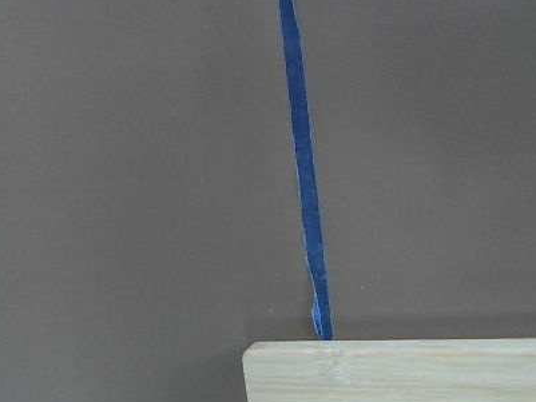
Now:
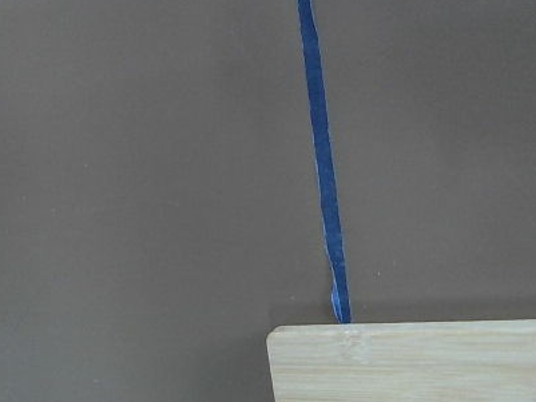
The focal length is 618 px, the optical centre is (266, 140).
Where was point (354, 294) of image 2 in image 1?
[336, 309]
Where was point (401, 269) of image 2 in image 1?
[386, 283]
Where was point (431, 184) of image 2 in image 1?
[418, 193]
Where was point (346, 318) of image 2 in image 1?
[327, 334]
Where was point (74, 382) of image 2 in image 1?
[38, 398]
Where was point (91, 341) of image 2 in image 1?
[57, 355]
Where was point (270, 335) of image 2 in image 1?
[246, 352]
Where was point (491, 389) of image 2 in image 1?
out of view
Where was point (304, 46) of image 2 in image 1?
[284, 43]
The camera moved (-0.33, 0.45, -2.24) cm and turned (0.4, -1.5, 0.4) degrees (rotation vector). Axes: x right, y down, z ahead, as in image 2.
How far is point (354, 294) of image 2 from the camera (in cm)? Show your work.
Match in image 1: (336, 309)
Lens distortion: small
Corrected for the turn = (336, 309) rotated by (-0.4, 1.5, -0.4) degrees = (354, 314)
Shift in y = 314 - 294 = 20 px
Pixels from centre = 314 - 140 = 174 px
Depth = (focal length * move down - pixels from centre * move ahead) / shift = (618 * 0.45 - 174 * (-2.24)) / 20 = (278.1 - (-389.76)) / 20 = 667.86 / 20 = 33.4 cm
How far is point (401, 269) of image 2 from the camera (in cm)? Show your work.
Match in image 1: (386, 283)
Lens distortion: small
Corrected for the turn = (386, 283) rotated by (-0.4, 1.5, -0.4) degrees = (404, 287)
Shift in y = 287 - 269 = 18 px
Pixels from centre = 287 - 140 = 147 px
Depth = (focal length * move down - pixels from centre * move ahead) / shift = (618 * 0.45 - 147 * (-2.24)) / 18 = (278.1 - (-329.28)) / 18 = 607.38 / 18 = 33.7 cm
